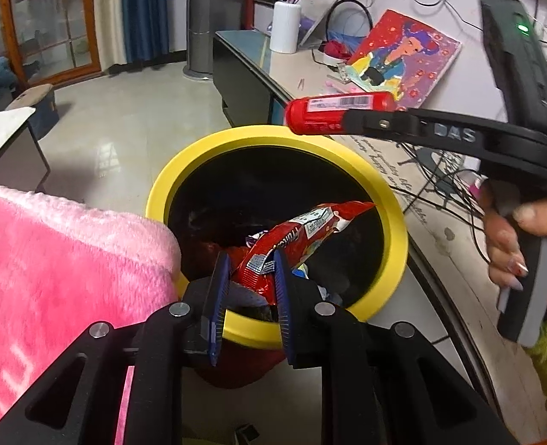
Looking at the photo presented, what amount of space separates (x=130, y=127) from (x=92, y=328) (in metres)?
1.349

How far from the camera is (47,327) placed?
0.107 meters

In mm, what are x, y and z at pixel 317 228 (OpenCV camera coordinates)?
(26, 3, 153)

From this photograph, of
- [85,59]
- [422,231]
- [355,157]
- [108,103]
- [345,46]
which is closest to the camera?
[355,157]

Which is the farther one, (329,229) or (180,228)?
(180,228)

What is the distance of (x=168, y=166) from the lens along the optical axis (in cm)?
27.0

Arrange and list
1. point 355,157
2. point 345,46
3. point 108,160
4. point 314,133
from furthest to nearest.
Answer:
point 108,160, point 345,46, point 355,157, point 314,133

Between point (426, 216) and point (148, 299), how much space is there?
42.9cm

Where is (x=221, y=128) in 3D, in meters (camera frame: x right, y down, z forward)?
(-0.248, -0.452, 1.194)

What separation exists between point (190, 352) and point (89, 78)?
2278mm

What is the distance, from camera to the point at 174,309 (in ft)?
0.260

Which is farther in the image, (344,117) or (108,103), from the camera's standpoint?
(108,103)

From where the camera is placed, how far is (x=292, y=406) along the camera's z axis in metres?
0.565

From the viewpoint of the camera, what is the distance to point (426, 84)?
0.531m

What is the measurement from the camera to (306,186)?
376 millimetres

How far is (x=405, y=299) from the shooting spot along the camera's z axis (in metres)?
0.340

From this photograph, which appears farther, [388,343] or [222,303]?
[222,303]

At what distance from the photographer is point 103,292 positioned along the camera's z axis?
0.431ft

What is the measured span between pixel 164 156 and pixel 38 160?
0.542 metres

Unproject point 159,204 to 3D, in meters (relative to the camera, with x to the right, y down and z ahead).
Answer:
(-0.112, -0.016, 0.241)

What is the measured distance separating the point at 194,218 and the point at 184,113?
3.740ft

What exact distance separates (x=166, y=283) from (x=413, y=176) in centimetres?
47.6

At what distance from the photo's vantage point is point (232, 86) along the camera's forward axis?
926 mm
